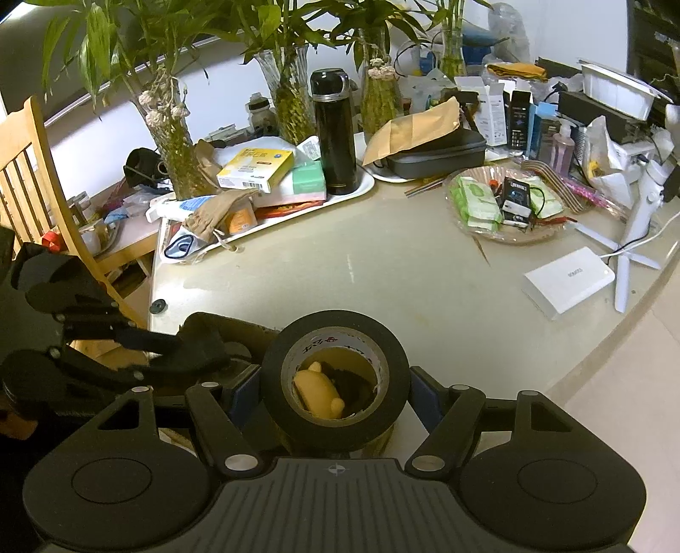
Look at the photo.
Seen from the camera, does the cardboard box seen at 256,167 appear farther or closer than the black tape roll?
Farther
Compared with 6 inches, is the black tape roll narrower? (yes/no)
Yes
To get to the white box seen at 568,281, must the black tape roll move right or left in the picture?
Right
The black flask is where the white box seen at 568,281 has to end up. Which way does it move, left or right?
Left
